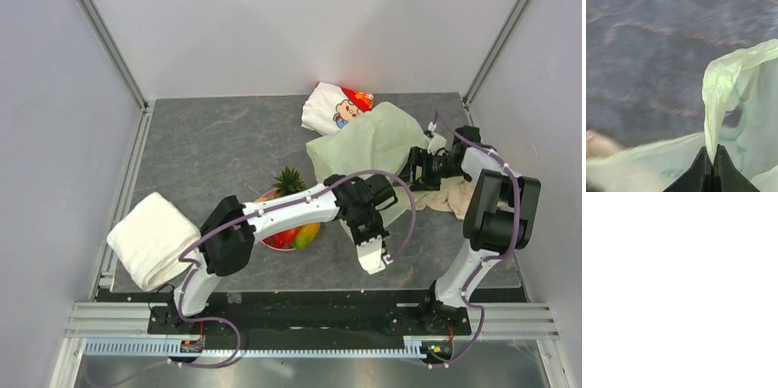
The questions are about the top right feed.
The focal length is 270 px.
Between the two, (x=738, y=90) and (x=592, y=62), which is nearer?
(x=738, y=90)

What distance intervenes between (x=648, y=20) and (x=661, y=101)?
0.072 m

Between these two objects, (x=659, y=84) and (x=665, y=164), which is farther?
(x=665, y=164)

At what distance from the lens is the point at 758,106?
8.17 inches

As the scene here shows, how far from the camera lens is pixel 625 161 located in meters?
0.307

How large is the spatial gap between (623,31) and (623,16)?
0.012 m

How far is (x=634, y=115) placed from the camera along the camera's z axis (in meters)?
0.282

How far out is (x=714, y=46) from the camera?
205mm

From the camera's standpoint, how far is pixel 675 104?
0.248m

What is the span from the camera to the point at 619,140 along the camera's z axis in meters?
0.310

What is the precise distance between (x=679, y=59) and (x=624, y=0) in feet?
0.211

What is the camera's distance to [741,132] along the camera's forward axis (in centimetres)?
22.3

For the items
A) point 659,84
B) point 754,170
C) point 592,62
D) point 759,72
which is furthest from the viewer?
point 592,62

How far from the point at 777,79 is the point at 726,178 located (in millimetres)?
120

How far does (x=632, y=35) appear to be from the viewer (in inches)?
9.56

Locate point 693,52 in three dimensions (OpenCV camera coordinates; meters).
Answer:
(0.010, -0.034, 0.217)

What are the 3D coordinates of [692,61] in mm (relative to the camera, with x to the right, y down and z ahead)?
(9, -28, 221)

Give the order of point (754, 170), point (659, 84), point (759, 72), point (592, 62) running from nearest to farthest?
point (759, 72), point (754, 170), point (659, 84), point (592, 62)

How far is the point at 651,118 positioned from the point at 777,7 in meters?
0.155

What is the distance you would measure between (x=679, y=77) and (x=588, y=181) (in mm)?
175

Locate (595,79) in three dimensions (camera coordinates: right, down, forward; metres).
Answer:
(-0.087, -0.016, 0.290)

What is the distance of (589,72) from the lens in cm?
29.0

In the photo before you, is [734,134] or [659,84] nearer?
[734,134]
